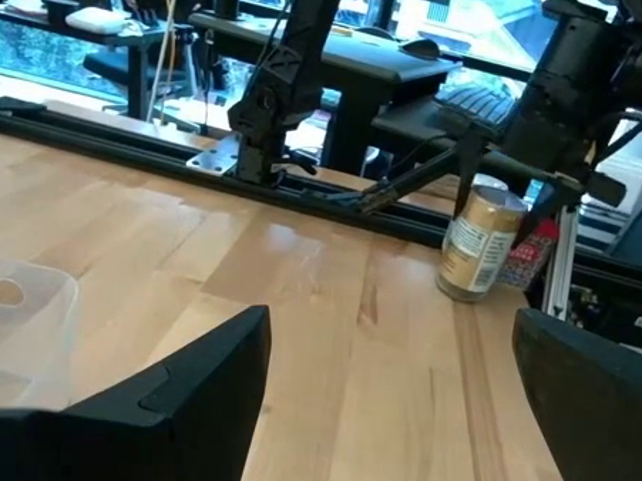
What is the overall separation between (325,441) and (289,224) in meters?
0.30

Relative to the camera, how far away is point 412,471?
0.953ft

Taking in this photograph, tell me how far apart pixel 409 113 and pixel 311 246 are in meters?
0.52

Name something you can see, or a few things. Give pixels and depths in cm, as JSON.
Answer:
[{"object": "lone tan jar", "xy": [484, 242], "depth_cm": 45.0}, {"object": "black frame rail", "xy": [305, 194], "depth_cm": 58.2}]

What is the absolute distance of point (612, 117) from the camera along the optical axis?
39.7cm

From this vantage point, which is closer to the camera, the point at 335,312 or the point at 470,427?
the point at 470,427

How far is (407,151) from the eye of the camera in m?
0.85

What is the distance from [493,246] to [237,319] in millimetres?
399

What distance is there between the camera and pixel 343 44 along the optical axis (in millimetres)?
967

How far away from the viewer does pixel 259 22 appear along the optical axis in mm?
997

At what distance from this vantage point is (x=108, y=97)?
281.8 centimetres

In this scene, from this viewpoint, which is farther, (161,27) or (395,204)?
(161,27)

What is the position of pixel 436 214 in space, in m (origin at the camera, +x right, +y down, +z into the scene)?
(0.156, -0.035, 0.618)

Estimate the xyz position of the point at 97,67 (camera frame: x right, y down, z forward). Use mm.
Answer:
(-1227, -951, 2584)

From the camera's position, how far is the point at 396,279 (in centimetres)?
49.2

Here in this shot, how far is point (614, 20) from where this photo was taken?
0.37 meters

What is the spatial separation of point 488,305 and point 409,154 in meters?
0.42

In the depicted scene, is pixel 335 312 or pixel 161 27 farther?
pixel 161 27
